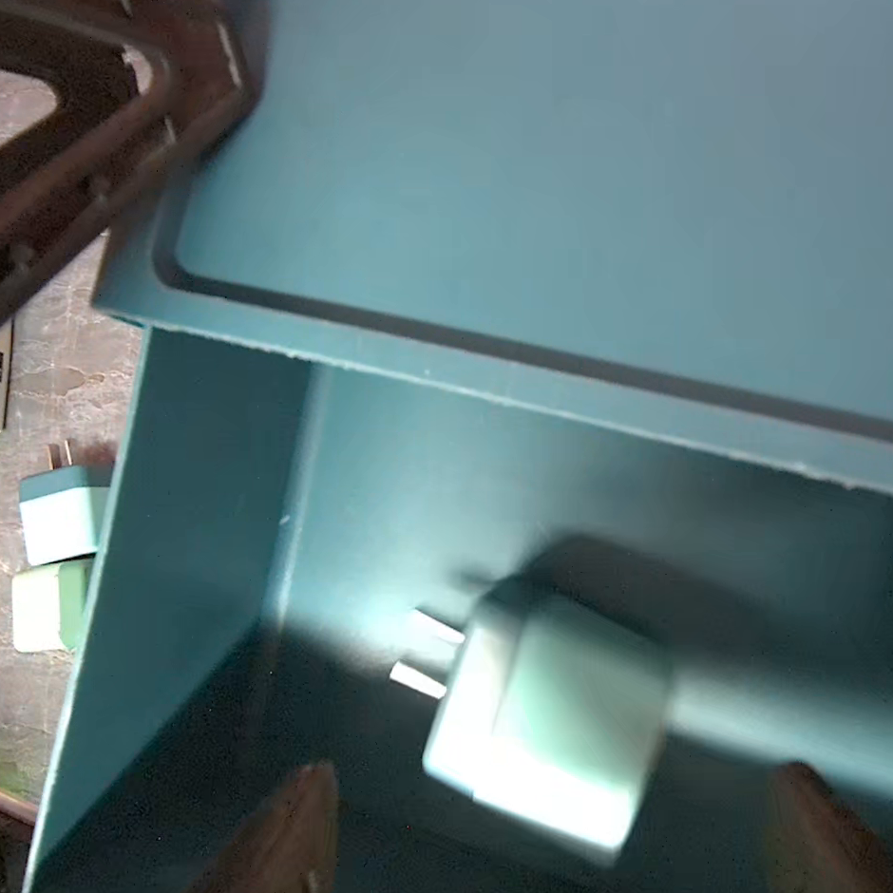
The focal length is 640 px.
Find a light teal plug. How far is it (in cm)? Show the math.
Pixel: (549, 712)
Edges: (452, 672), (655, 758)
Size in pixels = sqrt((655 - 452)^2 + (758 - 672)^2) = 220 px
Real size: about 4.6 cm
Distance = focal length * real size / size in pixels = 640 * 4.6 / 220 = 13.4 cm
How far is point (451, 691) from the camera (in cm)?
13.8
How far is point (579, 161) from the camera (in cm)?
10.0
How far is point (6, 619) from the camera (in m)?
0.368
